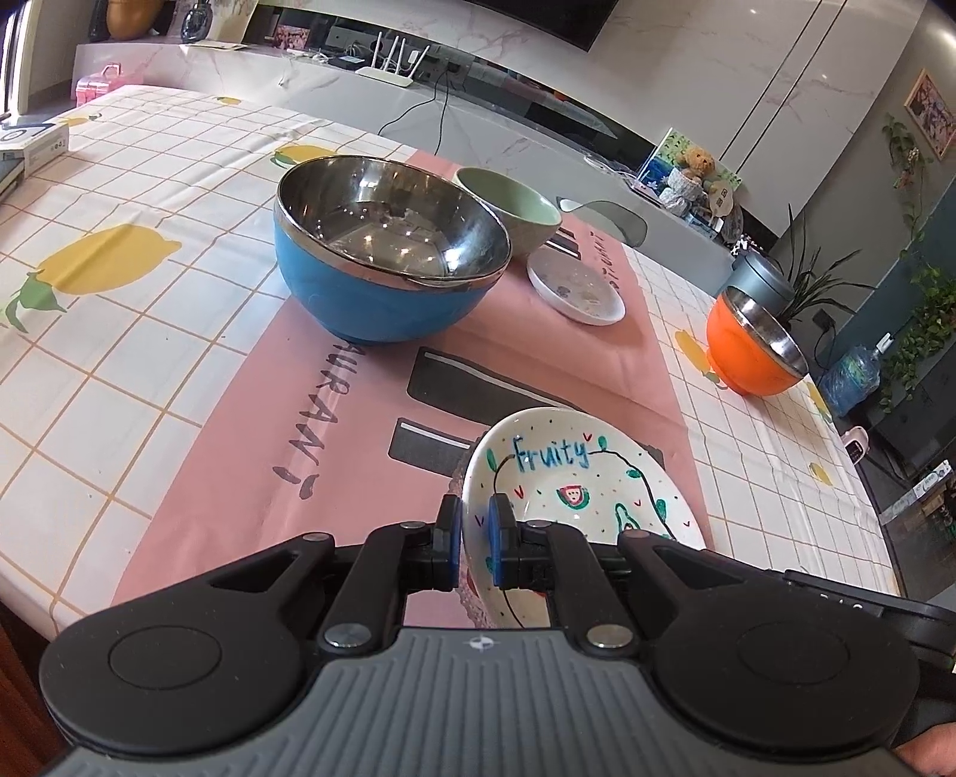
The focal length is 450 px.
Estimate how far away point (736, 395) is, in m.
0.402
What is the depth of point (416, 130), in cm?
128.3
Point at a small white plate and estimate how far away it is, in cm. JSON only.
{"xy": [577, 287], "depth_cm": 38.1}
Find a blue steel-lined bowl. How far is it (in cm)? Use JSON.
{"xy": [383, 281], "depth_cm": 17.2}
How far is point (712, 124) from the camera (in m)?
1.317
